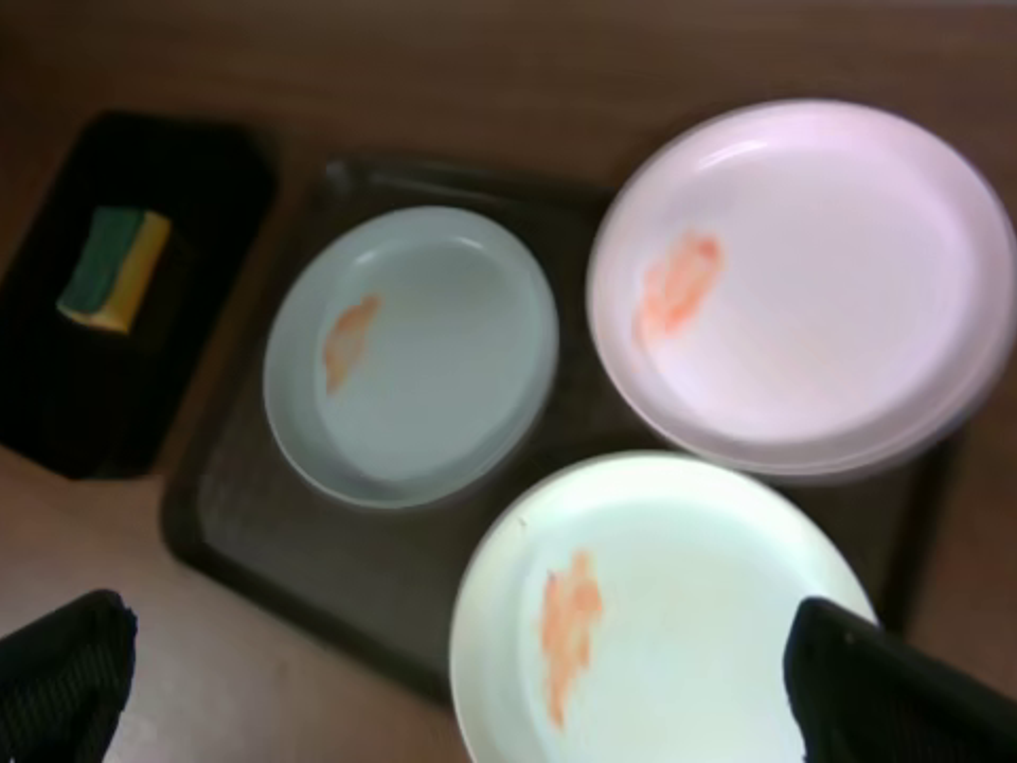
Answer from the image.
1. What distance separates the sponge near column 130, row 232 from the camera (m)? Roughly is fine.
roughly 0.51m
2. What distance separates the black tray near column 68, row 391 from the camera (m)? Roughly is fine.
roughly 0.53m
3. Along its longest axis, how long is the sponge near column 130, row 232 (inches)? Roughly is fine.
roughly 4in
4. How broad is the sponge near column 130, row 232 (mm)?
roughly 52mm
